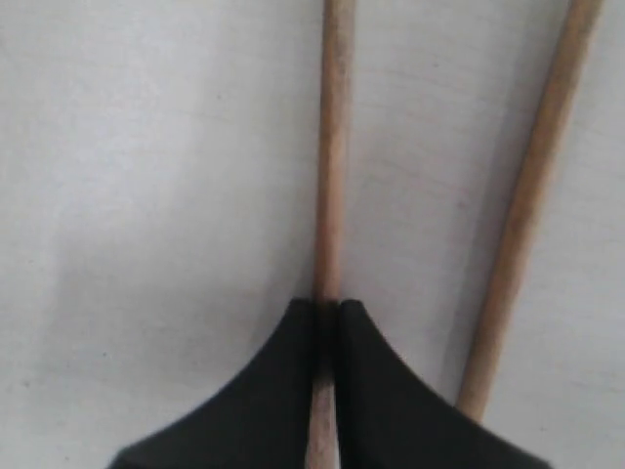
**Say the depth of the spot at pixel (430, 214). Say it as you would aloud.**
Eleven centimetres.

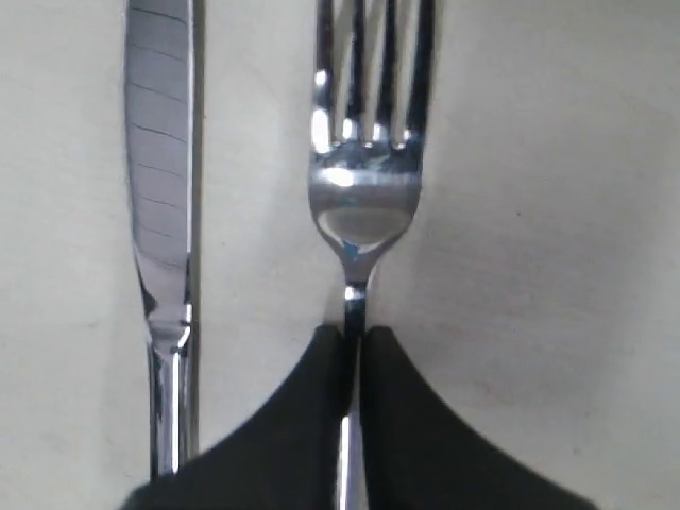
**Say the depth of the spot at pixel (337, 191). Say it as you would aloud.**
Eleven centimetres.

